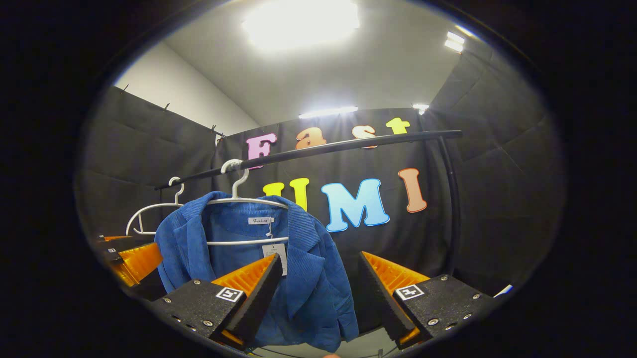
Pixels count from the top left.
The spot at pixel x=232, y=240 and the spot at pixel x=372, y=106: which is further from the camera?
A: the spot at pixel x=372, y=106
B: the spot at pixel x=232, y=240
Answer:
A
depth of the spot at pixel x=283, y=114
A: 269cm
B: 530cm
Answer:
A
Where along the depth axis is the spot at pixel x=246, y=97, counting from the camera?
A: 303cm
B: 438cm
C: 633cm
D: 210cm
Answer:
D
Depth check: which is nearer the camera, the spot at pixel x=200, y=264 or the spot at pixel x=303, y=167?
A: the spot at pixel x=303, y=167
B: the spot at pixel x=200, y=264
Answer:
B
